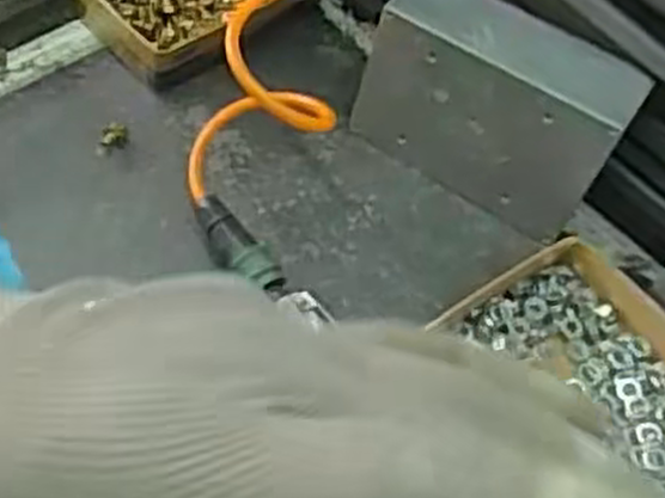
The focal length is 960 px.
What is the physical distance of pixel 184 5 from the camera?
0.732 meters

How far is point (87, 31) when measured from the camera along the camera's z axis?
0.729 meters

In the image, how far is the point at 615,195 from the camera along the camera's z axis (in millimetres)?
701

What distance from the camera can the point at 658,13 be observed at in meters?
0.647

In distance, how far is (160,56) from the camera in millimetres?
679

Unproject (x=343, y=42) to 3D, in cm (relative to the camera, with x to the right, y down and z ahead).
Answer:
(0.9, -16.3, 75.6)

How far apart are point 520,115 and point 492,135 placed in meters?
0.031

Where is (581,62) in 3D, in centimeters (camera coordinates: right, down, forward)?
(15.1, -11.6, 61.2)

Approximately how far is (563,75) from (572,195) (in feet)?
0.294

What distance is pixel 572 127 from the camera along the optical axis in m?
0.610

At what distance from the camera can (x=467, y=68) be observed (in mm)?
616

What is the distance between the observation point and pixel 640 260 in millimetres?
683

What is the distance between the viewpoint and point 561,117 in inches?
23.89

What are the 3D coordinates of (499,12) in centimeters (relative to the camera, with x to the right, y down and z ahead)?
(10.6, -15.3, 62.8)
